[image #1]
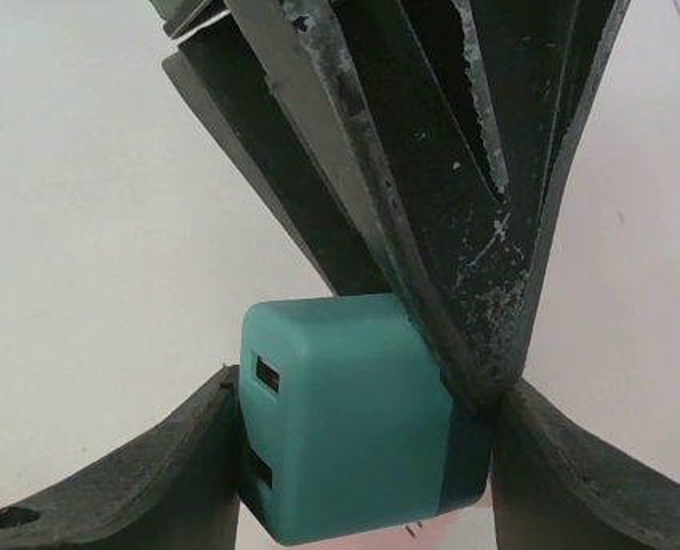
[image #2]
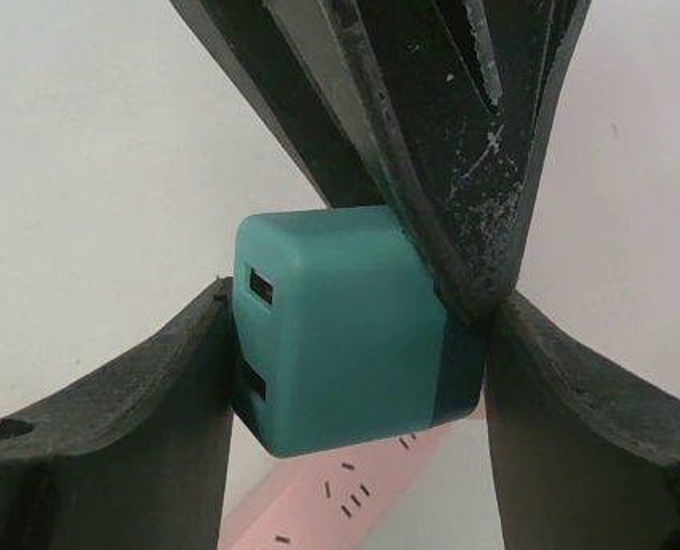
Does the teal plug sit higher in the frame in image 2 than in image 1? yes
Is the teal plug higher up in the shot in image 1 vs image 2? no
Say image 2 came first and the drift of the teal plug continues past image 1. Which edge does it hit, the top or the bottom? the bottom
